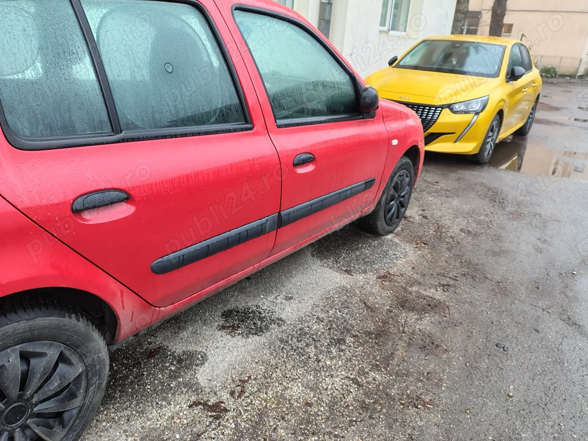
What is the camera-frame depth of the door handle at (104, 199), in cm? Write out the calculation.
Opposite edges: (71, 206), (127, 193)
Real size across the view ≈ 15.5 cm
Size in pixels = √((127 - 71)² + (206 - 193)²) = 57 px
Focal length ≈ 420 px
Depth = focal length · real size / size in pixels = 420 · 15.5 / 57 = 114.2 cm
